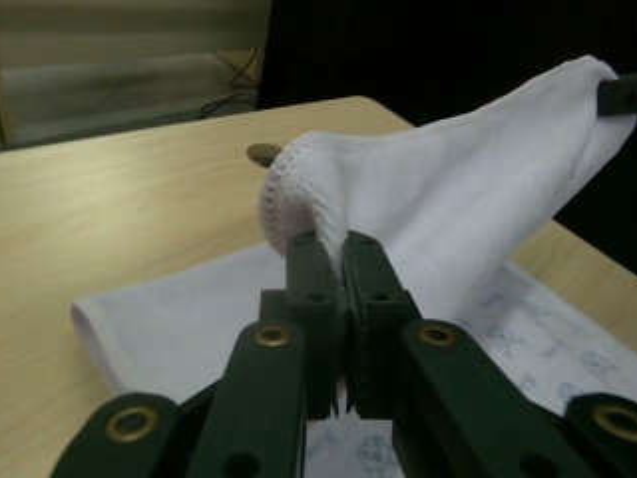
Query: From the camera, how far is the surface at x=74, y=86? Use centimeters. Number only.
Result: 154.7
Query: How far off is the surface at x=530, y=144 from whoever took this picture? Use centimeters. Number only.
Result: 23.8
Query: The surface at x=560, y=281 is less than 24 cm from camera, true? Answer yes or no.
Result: no
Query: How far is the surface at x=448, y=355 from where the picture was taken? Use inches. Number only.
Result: 2.6
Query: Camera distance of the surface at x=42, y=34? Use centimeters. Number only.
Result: 116.4
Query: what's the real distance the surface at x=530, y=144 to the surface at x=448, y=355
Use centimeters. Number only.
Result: 20.6
